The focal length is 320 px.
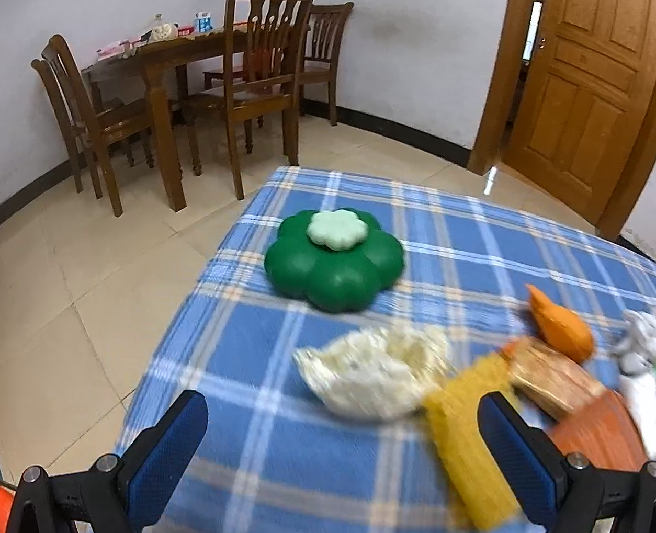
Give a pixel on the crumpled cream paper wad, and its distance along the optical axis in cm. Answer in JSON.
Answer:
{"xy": [375, 373], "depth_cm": 11.9}

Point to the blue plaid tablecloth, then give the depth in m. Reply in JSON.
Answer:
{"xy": [307, 520], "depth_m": 0.111}

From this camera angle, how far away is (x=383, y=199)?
1.010 ft

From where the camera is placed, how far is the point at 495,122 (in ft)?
4.856

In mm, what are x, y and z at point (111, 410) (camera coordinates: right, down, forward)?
(-581, 359, 643)

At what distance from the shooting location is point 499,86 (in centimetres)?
134.0

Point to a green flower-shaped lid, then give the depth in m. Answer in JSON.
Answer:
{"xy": [334, 263], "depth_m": 0.196}

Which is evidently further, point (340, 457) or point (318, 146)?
point (318, 146)

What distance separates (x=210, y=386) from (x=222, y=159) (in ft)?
5.703

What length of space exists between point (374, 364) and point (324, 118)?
2415 mm

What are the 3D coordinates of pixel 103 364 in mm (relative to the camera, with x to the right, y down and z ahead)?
(-662, 265, 741)

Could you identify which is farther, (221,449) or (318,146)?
(318,146)

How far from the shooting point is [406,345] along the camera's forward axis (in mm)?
137

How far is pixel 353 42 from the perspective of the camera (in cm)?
173.0

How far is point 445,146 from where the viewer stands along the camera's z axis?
1.756 m

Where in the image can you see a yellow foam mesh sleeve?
[464, 446]

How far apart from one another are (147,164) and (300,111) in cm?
120.9

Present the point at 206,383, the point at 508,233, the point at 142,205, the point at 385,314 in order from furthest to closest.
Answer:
the point at 142,205 > the point at 508,233 > the point at 385,314 > the point at 206,383

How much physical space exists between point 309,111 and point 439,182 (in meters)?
1.243

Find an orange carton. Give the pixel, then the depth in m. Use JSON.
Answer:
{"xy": [595, 420], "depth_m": 0.090}

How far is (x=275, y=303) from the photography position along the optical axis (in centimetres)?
20.4

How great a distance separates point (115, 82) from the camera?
1538 millimetres
